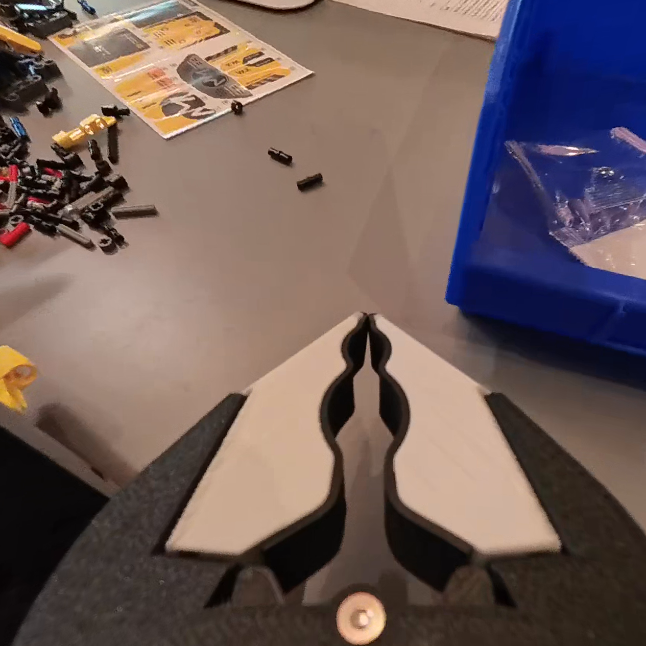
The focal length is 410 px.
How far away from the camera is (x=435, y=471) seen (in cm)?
7.3

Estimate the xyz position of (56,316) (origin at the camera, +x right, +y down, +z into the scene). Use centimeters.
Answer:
(-12.7, -0.1, 21.9)

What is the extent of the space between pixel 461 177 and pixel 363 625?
26.3 cm

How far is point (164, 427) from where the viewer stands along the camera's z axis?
180mm

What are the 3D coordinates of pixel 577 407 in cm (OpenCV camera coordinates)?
(11.4, 3.9, 16.8)

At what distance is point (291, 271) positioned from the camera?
22.6 cm

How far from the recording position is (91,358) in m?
0.20

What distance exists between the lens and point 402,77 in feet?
1.09

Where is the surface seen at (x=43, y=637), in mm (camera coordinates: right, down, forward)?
(-36, 42, 55)

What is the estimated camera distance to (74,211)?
0.26 meters

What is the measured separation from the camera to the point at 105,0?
1.408 feet

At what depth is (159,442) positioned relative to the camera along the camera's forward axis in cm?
17.6

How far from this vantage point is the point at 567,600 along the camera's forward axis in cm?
5.0

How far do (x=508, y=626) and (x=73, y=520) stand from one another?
104 millimetres
